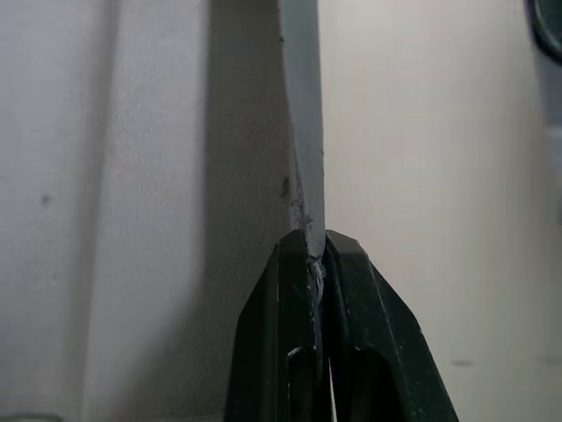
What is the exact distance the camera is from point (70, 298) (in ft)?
0.335

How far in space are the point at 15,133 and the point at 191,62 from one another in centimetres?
6.4

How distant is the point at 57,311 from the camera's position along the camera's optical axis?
0.101 meters

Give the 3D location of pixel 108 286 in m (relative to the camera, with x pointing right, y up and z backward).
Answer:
(-0.053, -0.023, -0.105)

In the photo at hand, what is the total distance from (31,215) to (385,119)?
0.134 m

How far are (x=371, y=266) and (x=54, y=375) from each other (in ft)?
0.310

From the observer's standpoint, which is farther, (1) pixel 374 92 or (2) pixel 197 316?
(1) pixel 374 92

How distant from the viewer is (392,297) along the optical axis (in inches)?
2.64

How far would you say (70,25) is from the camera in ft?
0.409

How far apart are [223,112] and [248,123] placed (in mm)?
10

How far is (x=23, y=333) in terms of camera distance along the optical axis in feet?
0.322

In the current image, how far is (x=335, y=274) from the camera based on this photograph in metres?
0.070

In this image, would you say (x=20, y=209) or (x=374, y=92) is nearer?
(x=20, y=209)

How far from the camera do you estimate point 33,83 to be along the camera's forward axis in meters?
0.117

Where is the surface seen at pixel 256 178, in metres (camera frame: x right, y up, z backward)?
(-0.009, 0.011, -0.120)

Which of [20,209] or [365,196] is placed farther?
[365,196]

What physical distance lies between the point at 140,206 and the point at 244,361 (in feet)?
0.242

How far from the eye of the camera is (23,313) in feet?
0.325

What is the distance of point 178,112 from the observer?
125 millimetres

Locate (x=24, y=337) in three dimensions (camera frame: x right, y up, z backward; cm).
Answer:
(-7.4, -3.6, -9.8)

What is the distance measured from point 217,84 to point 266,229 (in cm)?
5.8
